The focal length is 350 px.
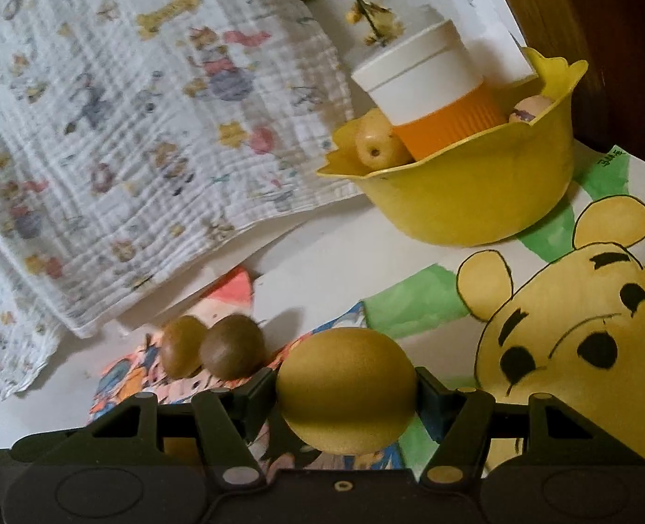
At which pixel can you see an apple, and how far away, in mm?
(377, 143), 264 mm

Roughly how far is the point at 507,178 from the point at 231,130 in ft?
0.81

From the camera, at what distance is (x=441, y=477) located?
0.161 ft

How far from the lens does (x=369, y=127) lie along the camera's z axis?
0.879ft

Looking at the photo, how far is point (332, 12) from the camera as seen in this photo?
276 millimetres

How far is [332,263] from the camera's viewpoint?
349mm

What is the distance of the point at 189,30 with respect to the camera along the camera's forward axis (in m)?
0.25

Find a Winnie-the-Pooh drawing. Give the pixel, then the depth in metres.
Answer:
(595, 343), 0.135 metres

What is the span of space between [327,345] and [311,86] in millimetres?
256

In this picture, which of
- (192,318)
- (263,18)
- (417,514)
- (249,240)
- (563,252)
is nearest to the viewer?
(417,514)

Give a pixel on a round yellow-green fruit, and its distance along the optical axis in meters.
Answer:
(347, 389), 0.108 meters

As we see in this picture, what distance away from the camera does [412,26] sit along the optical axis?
0.566 ft

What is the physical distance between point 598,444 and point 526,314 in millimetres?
142

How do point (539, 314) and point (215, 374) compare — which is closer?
point (539, 314)

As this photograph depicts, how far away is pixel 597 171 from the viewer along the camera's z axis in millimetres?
202

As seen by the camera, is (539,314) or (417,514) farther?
(539,314)

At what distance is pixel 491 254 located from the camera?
9.00 inches

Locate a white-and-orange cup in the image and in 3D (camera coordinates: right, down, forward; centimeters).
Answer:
(433, 106), at (6.7, -9.9, 19.5)

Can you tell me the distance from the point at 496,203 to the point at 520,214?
2.3 cm

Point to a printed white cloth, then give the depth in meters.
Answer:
(130, 133), 0.308 meters

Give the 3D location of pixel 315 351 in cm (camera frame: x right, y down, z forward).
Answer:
(-0.3, 3.1, 12.0)

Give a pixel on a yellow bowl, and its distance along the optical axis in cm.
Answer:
(475,198), 18.8 cm

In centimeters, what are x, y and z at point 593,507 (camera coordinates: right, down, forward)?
(4.3, 3.9, 3.2)
